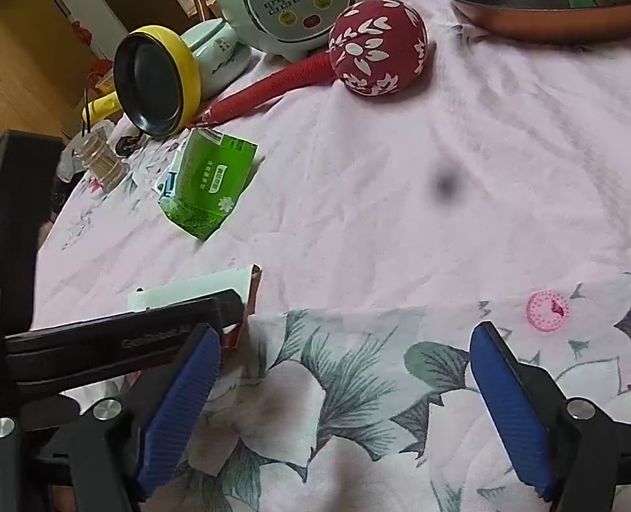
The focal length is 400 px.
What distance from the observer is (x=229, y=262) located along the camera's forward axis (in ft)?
0.87

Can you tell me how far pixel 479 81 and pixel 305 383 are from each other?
232 mm

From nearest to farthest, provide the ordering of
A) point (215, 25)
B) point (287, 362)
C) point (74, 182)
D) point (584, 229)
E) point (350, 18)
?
point (584, 229) < point (287, 362) < point (350, 18) < point (215, 25) < point (74, 182)

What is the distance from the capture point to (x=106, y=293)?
1.099ft

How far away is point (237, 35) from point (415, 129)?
308mm

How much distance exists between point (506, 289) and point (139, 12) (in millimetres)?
2514

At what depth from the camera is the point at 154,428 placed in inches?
2.98

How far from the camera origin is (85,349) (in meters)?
0.12

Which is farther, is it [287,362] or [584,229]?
[287,362]

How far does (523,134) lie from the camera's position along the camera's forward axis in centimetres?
21.0

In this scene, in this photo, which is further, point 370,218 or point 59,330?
point 370,218

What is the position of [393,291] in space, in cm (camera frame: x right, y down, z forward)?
(3.8, 1.8, 19.7)

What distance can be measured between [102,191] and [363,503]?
0.54 m

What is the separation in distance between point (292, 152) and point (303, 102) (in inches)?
2.86

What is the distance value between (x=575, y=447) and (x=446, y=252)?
140 mm

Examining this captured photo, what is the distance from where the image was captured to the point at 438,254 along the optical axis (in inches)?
7.75

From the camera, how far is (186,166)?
0.936 ft

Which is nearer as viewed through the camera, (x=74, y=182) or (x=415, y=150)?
(x=415, y=150)

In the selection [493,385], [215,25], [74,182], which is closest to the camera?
[493,385]

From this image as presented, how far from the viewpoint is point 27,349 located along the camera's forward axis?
105mm

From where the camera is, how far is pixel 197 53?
45.5cm

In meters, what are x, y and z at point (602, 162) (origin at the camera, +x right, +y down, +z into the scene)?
(0.154, -0.048, 0.171)

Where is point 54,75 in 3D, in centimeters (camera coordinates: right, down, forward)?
(-152.4, -98.4, 177.5)
